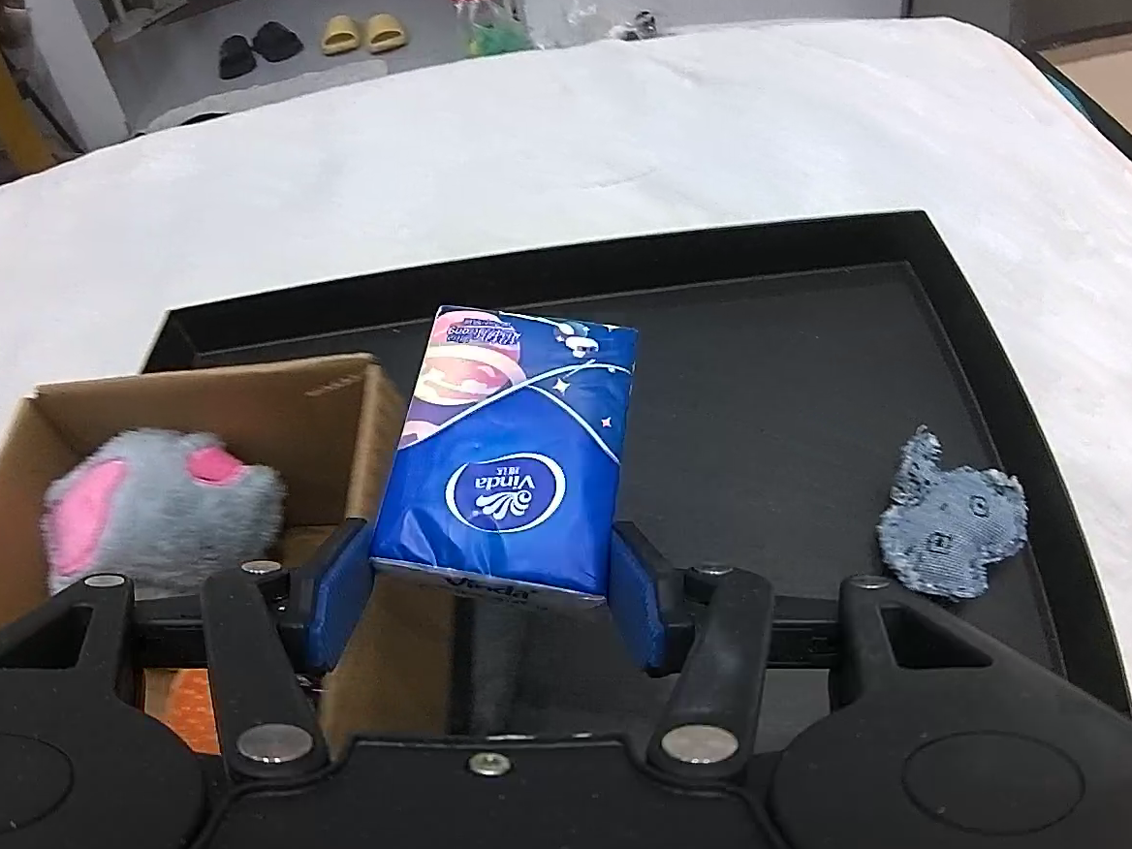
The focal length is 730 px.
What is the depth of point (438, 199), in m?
0.461
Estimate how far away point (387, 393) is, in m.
0.216
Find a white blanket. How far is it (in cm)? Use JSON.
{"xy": [494, 161], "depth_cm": 48.0}
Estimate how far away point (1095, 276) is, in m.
0.304
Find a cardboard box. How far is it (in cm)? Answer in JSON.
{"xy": [322, 419], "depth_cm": 23.8}
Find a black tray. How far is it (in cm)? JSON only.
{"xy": [796, 349], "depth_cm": 31.2}
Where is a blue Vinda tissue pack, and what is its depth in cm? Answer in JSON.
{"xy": [499, 498], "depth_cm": 13.3}
